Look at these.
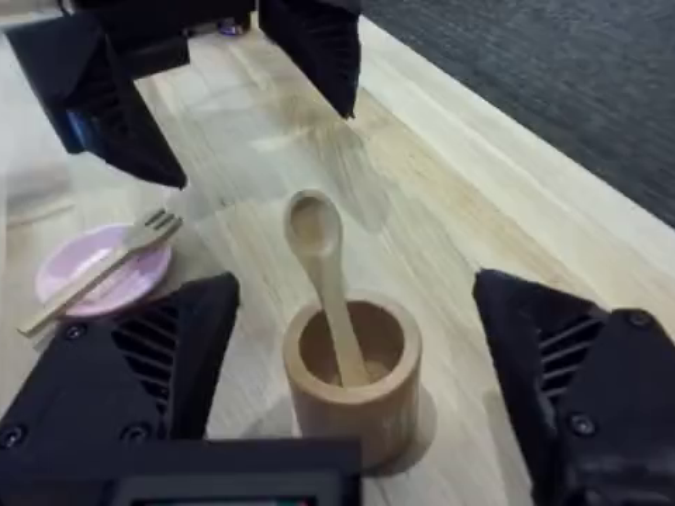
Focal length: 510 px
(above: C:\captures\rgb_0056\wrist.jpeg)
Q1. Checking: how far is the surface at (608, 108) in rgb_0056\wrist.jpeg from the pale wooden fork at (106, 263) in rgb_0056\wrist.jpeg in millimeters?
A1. 2342 millimetres

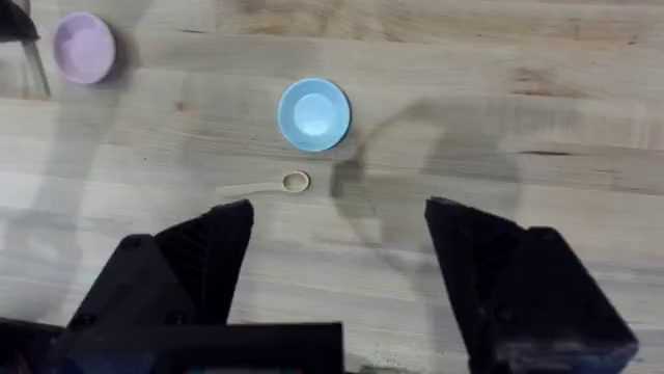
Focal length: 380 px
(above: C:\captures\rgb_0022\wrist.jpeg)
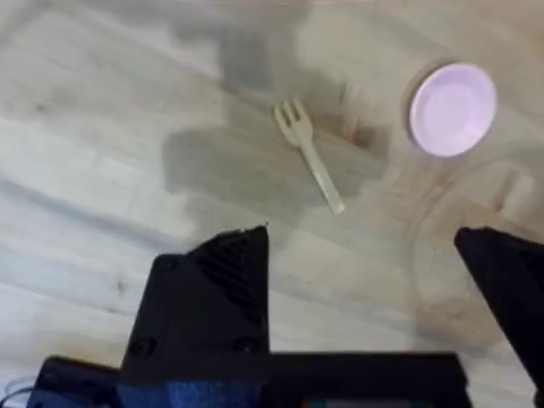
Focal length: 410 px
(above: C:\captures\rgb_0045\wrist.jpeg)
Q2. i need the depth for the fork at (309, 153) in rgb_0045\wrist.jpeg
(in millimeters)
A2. 354 millimetres

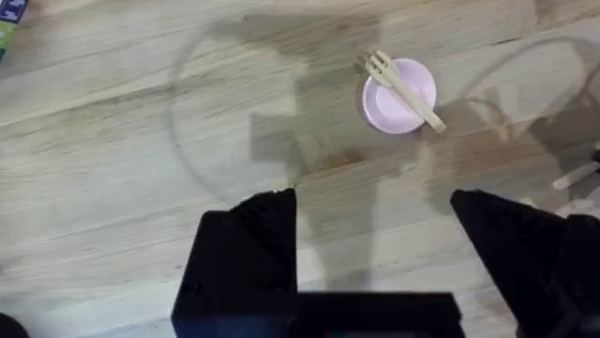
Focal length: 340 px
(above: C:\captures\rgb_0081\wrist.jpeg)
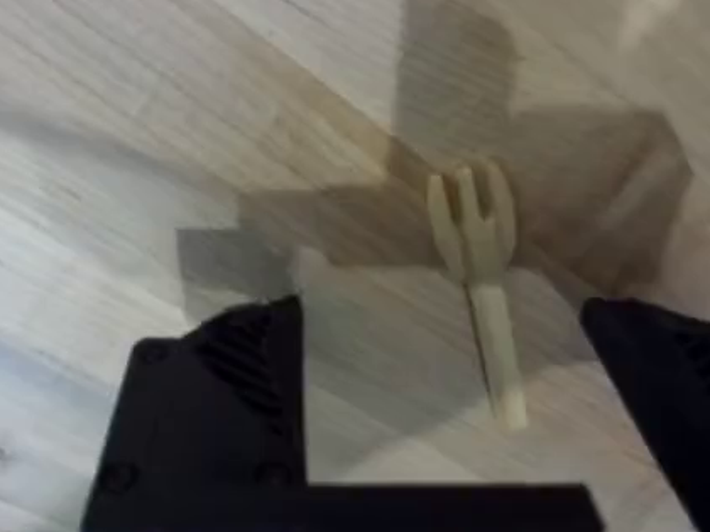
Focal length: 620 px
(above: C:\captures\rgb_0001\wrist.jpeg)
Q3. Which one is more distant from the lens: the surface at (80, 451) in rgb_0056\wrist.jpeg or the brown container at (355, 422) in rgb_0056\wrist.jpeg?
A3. The brown container at (355, 422) in rgb_0056\wrist.jpeg

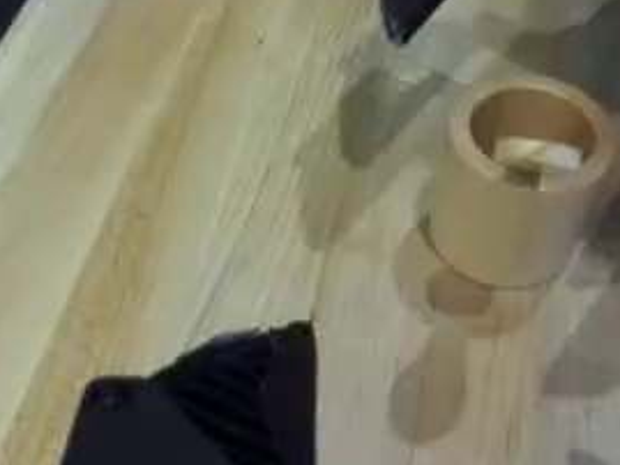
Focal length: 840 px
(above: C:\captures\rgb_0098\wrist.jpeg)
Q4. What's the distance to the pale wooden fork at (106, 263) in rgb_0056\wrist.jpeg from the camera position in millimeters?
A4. 315 millimetres

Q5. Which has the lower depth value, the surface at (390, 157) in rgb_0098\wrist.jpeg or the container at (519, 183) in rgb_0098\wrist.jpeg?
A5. The container at (519, 183) in rgb_0098\wrist.jpeg

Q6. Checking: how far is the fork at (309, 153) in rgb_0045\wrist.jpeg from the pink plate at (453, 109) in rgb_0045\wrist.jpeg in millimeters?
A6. 133 millimetres

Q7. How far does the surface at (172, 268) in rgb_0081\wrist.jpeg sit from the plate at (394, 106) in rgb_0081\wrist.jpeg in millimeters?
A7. 329 millimetres

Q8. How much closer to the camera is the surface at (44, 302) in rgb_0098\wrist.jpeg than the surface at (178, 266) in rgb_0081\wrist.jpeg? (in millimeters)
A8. 107 millimetres

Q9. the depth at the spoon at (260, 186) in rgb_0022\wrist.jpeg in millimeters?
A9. 437 millimetres

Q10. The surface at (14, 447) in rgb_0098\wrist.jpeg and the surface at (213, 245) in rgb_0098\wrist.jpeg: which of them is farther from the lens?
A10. The surface at (213, 245) in rgb_0098\wrist.jpeg

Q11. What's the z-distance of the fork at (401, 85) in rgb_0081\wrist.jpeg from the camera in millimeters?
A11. 361 millimetres

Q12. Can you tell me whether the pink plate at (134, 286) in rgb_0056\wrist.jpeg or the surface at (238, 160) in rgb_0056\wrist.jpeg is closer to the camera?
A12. The pink plate at (134, 286) in rgb_0056\wrist.jpeg

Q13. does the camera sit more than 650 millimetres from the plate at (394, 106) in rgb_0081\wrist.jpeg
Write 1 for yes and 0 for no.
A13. 0

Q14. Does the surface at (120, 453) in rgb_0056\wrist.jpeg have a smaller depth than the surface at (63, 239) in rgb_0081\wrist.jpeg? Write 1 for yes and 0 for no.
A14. 1

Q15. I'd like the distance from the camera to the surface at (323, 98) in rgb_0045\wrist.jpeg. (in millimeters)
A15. 341 millimetres

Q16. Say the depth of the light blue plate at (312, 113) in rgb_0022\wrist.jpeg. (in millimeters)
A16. 416 millimetres

